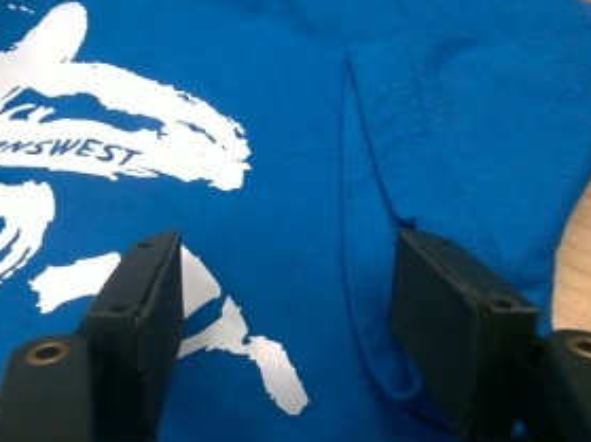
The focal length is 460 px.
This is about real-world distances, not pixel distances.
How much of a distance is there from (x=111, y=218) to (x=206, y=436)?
0.063m

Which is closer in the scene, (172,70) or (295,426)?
(295,426)

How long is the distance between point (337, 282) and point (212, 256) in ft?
0.105

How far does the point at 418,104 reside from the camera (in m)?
0.131

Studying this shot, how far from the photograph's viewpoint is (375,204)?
0.108 meters

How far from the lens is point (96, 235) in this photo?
0.114 m

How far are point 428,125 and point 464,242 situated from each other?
0.039 meters

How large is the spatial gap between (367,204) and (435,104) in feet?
0.138

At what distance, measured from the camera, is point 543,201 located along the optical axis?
0.348ft

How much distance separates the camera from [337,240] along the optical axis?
11.0cm

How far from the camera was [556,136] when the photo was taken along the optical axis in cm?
12.2

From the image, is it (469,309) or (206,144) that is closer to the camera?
(469,309)

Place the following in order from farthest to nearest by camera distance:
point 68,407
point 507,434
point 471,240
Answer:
point 471,240 > point 507,434 > point 68,407

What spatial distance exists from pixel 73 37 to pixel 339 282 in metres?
0.130

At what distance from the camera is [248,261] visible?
115mm

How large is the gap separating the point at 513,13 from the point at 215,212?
135 millimetres

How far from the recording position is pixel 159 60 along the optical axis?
0.153 meters

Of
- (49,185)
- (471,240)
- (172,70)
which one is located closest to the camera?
(471,240)

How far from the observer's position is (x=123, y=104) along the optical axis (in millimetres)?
140

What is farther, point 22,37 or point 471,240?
point 22,37

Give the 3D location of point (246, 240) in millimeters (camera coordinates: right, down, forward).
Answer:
(-13, 5, 118)

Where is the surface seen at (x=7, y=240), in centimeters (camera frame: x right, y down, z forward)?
(-7.4, 0.5, 11.1)

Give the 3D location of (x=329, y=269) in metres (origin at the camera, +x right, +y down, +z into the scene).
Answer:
(0.008, 0.012, 0.112)
